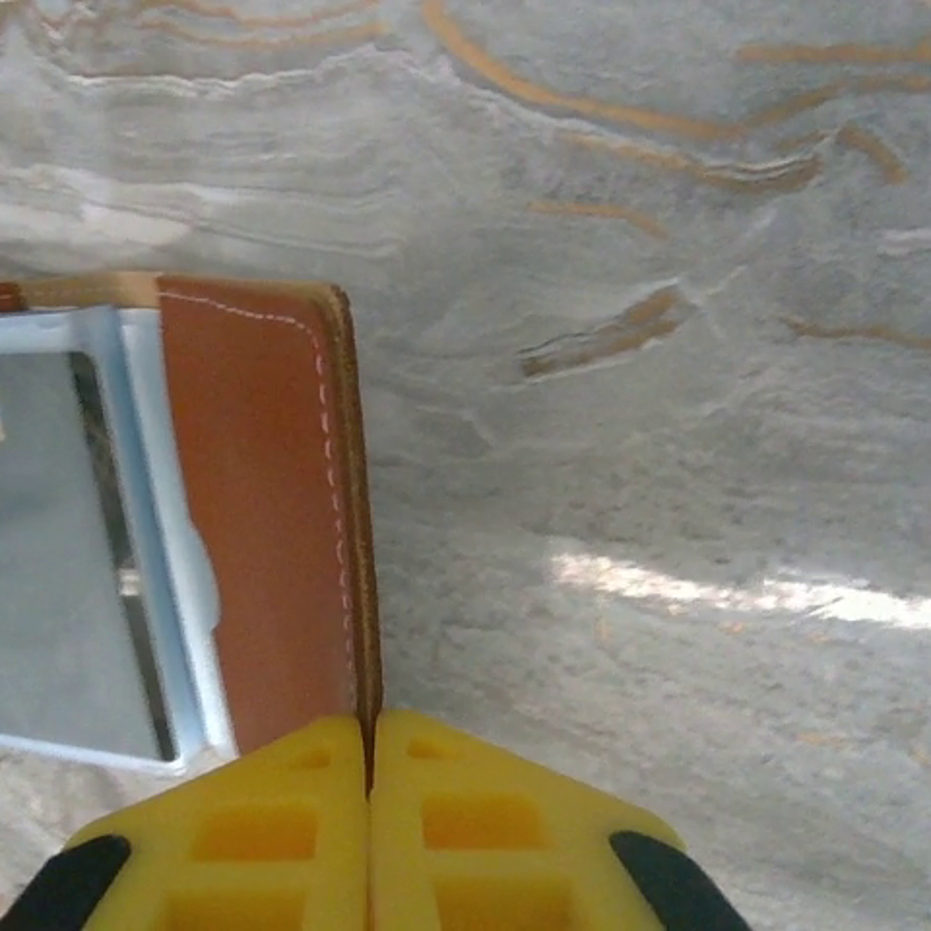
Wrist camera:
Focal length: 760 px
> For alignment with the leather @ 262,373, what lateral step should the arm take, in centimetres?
left 1.5 centimetres
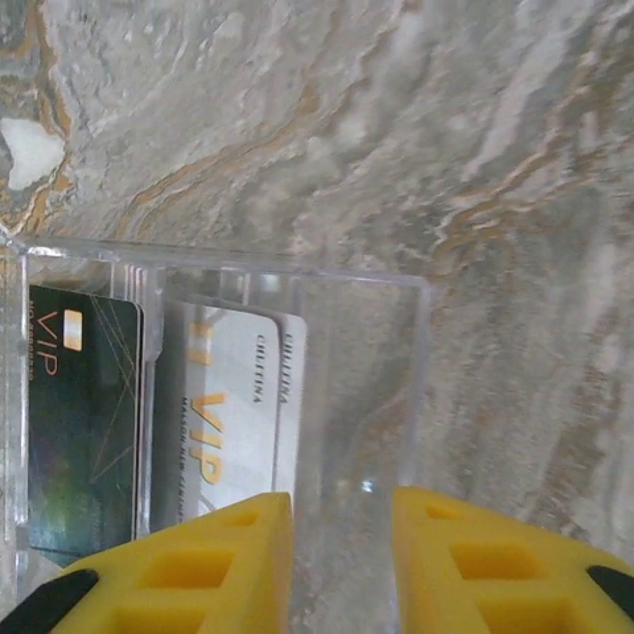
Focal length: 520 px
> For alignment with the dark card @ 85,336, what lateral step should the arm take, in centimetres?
left 6.9 centimetres
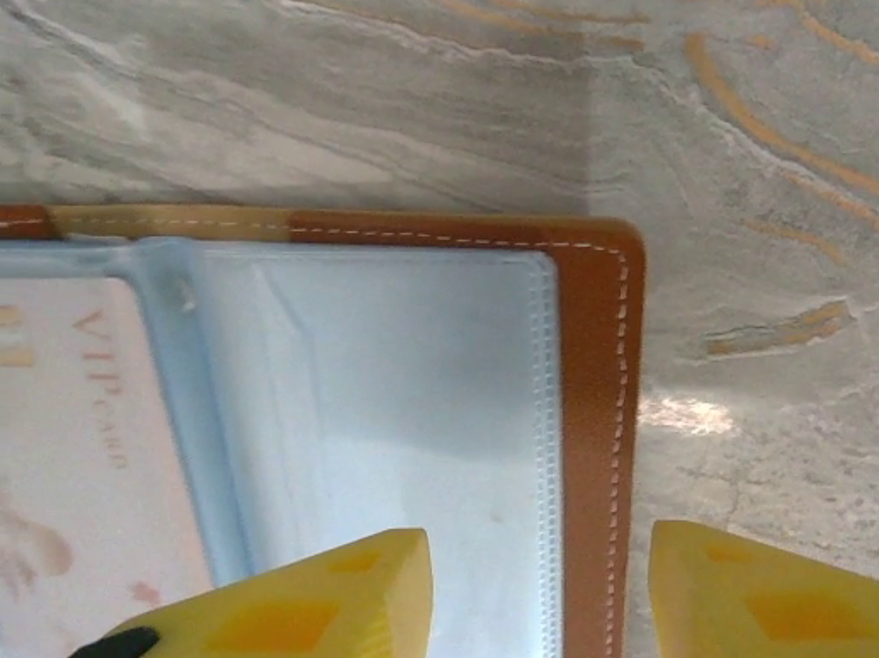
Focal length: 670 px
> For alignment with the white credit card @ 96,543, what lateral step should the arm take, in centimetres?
left 9.0 centimetres
